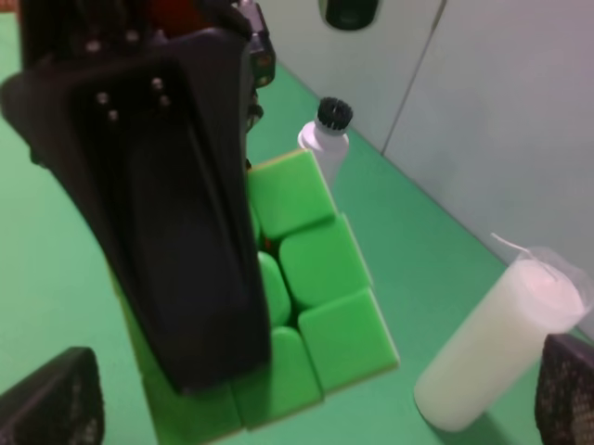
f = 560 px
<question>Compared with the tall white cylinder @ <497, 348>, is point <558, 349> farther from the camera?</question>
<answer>nope</answer>
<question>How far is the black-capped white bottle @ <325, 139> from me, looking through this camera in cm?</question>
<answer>42.6 cm</answer>
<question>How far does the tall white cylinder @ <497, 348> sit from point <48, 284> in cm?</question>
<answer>31.9 cm</answer>
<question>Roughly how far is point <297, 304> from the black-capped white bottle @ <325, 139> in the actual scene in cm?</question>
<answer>30.4 cm</answer>
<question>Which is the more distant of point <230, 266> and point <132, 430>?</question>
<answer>point <132, 430></answer>
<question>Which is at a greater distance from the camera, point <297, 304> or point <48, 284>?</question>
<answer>point <48, 284></answer>
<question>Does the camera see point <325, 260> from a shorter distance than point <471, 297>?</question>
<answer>yep</answer>
